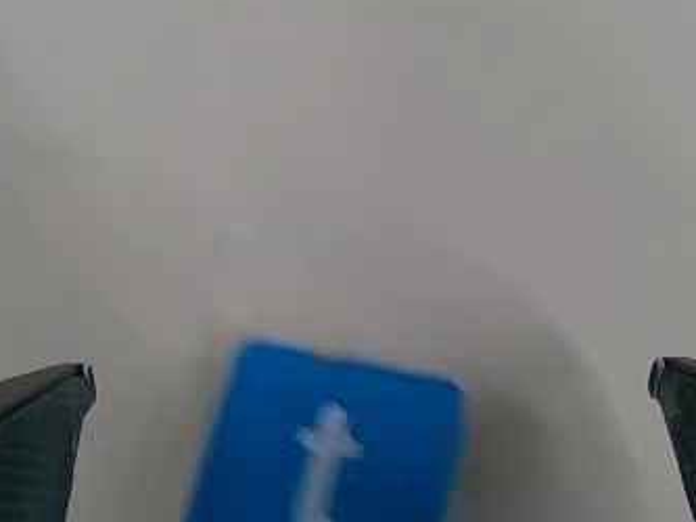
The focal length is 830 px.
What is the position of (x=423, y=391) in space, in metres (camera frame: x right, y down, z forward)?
(0.010, 0.017, 0.106)

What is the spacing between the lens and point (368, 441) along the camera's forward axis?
0.335ft

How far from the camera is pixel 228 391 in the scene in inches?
4.24

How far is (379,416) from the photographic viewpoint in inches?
4.09

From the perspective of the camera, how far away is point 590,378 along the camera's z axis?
4.48 inches

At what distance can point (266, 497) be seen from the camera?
0.10m

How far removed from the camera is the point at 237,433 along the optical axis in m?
0.10

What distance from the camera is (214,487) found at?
10.0 centimetres

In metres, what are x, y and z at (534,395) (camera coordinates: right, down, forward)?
(0.026, 0.019, 0.113)

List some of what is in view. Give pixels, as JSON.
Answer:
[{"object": "table", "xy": [680, 74]}]

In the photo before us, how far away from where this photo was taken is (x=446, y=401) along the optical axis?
0.345ft

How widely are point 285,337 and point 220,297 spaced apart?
0.039ft
